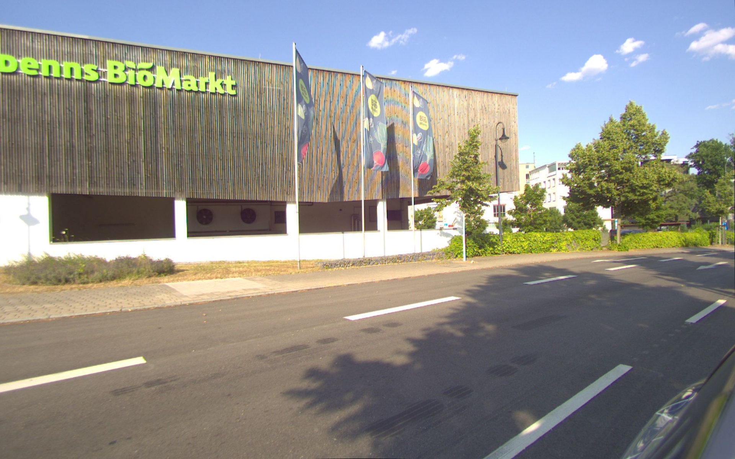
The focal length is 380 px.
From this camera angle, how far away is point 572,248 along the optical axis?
2289cm

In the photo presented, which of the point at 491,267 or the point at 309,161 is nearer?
the point at 491,267

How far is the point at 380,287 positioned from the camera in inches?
374

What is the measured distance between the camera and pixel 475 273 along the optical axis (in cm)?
1211

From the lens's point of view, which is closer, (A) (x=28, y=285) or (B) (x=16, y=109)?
(A) (x=28, y=285)

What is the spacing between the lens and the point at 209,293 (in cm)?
837

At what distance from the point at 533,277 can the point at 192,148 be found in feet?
44.5

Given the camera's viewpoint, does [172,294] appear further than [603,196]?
No

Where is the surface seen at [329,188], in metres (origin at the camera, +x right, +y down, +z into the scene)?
(-1.54, -1.63, 17.69)

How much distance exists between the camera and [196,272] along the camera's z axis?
1208cm

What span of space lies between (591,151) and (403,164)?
1238cm

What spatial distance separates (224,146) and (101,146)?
4.39 m

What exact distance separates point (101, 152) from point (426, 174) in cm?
1364

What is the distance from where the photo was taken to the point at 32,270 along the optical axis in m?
9.43

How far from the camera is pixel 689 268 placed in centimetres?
1359

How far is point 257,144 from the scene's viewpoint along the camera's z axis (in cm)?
1652

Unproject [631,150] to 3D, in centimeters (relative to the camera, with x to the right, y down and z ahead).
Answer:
(1626, -435, 2303)

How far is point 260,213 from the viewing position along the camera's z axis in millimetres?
21956

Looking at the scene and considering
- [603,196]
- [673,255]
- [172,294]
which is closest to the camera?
[172,294]

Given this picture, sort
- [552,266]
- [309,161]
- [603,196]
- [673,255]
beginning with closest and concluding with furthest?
1. [552,266]
2. [309,161]
3. [673,255]
4. [603,196]

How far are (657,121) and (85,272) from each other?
96.2 ft

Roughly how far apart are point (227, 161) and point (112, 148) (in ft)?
13.6

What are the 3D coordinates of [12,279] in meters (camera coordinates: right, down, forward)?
(-8.86, 1.31, 9.62)
